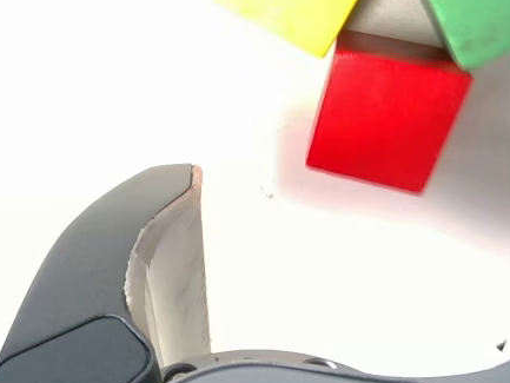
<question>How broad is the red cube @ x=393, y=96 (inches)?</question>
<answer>Best guess: 1.6in.</answer>
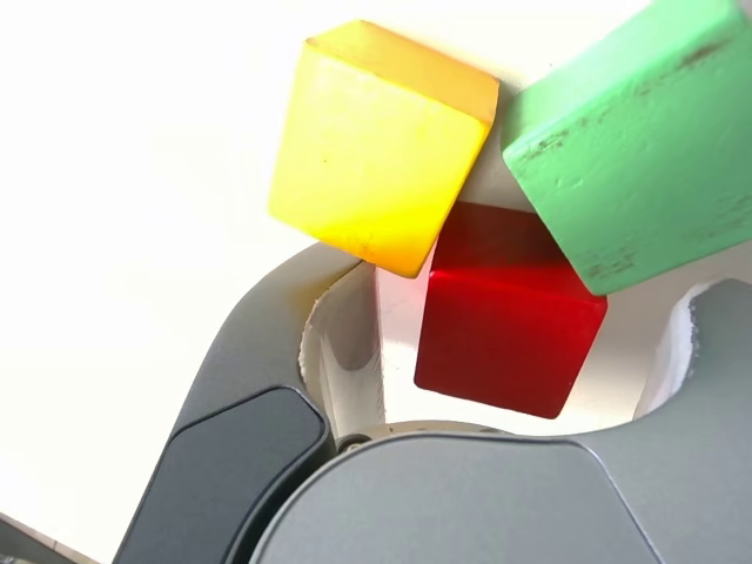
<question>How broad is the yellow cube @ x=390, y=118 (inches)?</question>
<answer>Best guess: 1.5in.</answer>
